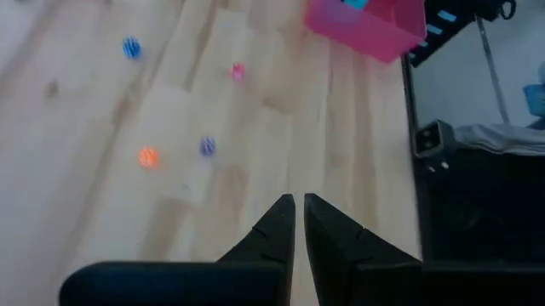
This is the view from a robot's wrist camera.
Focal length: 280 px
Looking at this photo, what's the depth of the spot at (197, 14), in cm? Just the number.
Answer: 37.5
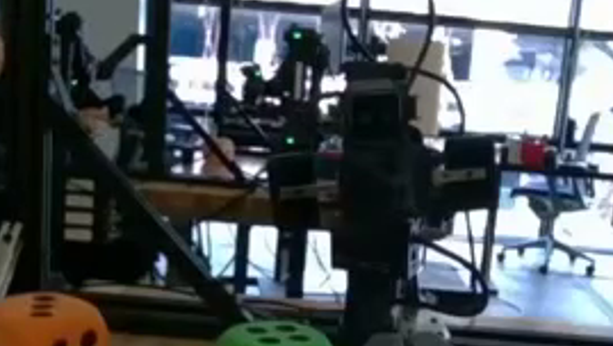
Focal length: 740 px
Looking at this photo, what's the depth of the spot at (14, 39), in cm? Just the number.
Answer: 75.6
